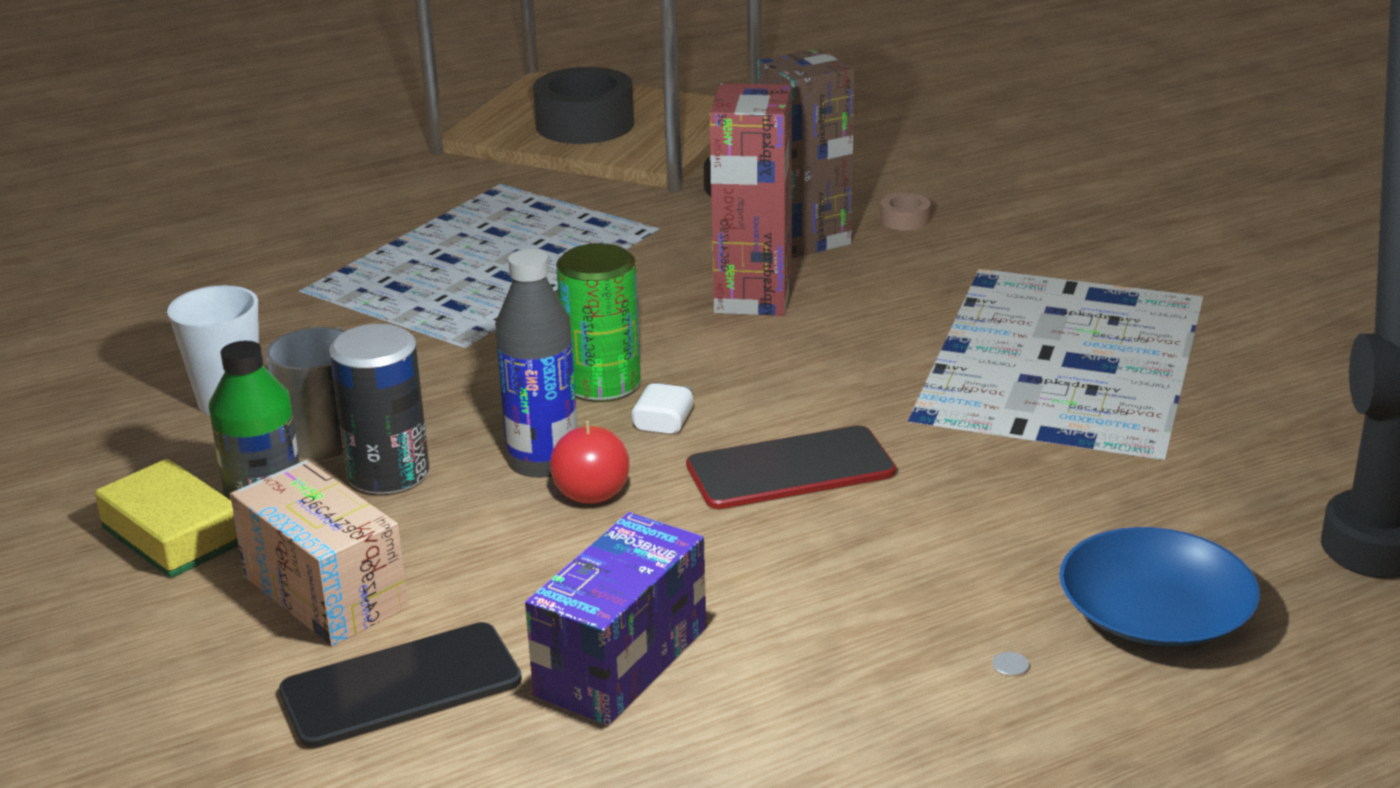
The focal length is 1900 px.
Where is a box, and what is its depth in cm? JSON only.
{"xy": [320, 551], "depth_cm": 130.2}
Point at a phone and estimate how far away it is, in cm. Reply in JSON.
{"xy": [398, 684], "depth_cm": 128.0}
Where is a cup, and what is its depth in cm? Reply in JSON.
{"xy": [210, 331], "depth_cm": 155.8}
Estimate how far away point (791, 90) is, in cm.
171.1
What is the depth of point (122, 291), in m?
1.821
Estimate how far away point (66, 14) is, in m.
2.544
